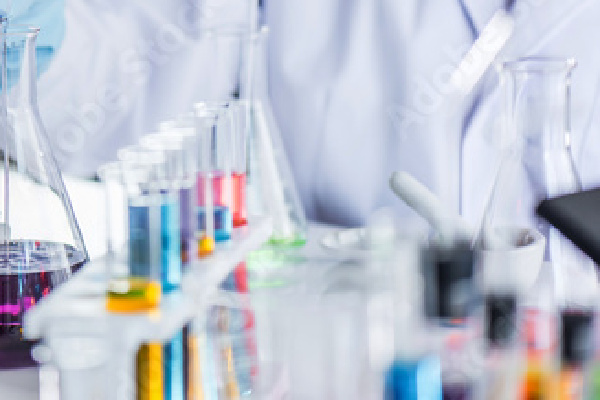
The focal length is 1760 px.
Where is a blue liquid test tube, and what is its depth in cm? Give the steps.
Location: (155, 215)
Opposite edges: (140, 145), (169, 290)
Span in the image = √((169 - 140)² + (290 - 145)²) = 148 px
Real span ≈ 6.6 cm
Distance from the camera = focal length × real span / span in the image = 1760 × 6.6 / 148 = 78.5 cm
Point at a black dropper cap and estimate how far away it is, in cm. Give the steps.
Location: (448, 281)
Opposite edges: (448, 320), (450, 244)
Span in the image = √((450 - 448)² + (320 - 244)²) = 76 px
Real span ≈ 3.1 cm
Distance from the camera = focal length × real span / span in the image = 1760 × 3.1 / 76 = 71.8 cm
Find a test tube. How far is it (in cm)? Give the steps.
Location: (131, 239)
Opposite edges: (123, 162), (136, 309)
Span in the image = √((136 - 123)² + (309 - 162)²) = 148 px
Real span ≈ 6.6 cm
Distance from the camera = focal length × real span / span in the image = 1760 × 6.6 / 148 = 78.5 cm
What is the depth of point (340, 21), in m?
1.43
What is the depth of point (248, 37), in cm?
104.1
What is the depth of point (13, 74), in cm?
94.9
